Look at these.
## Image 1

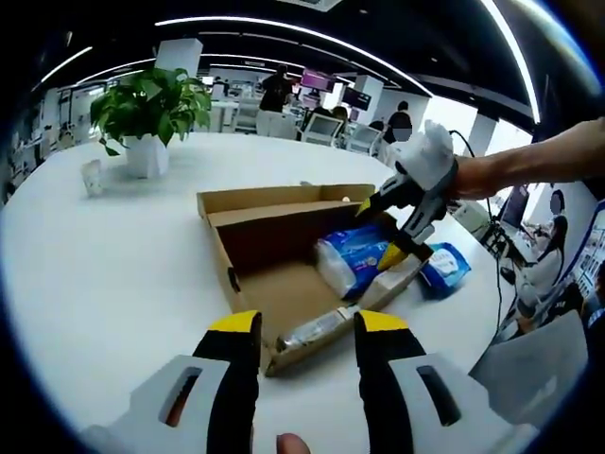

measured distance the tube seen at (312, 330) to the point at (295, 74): 6870 mm
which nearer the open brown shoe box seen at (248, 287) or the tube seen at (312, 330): the tube
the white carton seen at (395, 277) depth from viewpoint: 248 mm
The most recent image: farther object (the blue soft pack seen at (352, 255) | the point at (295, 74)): the point at (295, 74)
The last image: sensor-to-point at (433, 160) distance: 184 mm
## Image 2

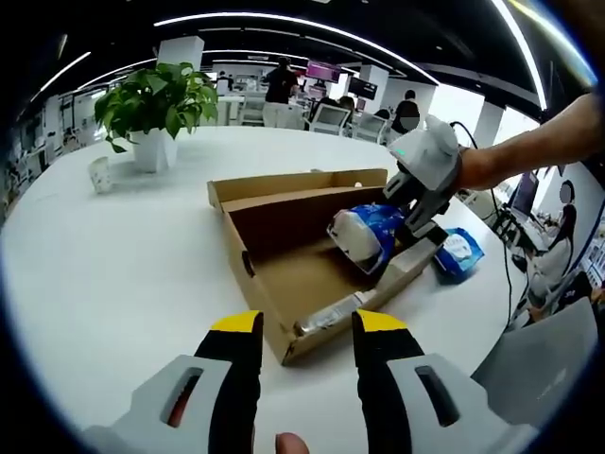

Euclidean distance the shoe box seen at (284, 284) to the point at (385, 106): 7271 mm
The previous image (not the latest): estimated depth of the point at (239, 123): 2669 mm
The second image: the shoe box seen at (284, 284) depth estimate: 251 mm
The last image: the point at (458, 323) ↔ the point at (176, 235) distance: 490 mm
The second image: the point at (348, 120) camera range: 2580 mm
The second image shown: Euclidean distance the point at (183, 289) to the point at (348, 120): 2953 mm
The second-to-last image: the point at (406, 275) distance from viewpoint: 256 mm
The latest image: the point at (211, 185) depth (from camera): 285 mm
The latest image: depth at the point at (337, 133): 2656 mm
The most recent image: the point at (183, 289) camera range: 209 mm
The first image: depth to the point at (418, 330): 252 mm
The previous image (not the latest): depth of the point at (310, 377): 175 mm
